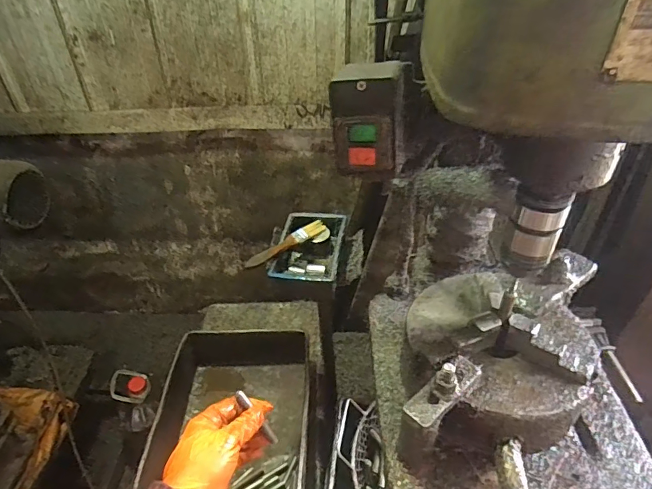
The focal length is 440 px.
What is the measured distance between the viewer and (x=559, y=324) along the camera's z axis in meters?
0.53

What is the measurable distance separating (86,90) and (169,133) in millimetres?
269

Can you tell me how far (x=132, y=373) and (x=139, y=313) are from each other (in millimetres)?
723

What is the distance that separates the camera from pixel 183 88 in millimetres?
1214

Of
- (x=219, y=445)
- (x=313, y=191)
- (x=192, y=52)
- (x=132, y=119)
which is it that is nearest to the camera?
(x=219, y=445)

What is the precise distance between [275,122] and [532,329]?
3.212 feet

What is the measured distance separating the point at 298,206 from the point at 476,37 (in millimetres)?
1275

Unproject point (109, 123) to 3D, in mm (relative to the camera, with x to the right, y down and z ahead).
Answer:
(-669, -372, 1294)

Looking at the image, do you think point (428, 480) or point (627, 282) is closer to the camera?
point (428, 480)

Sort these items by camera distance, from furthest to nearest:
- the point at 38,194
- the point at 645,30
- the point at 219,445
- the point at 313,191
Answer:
1. the point at 313,191
2. the point at 38,194
3. the point at 219,445
4. the point at 645,30

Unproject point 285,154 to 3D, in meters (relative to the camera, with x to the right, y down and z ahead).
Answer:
(-0.133, -0.283, 1.383)

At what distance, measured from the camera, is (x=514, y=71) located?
251mm

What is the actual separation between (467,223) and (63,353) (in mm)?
1261

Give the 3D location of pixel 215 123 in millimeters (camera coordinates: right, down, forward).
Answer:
(-336, -364, 1294)

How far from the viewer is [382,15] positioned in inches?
23.95

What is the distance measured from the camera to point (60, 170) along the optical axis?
1.38m

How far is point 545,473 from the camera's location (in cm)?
47.1

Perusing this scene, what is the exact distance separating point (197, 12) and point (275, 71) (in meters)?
0.24

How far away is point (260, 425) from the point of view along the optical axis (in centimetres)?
49.8

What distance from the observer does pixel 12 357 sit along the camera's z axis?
1.21m

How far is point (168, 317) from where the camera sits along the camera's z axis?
1.99m

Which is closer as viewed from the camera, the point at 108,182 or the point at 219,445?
the point at 219,445
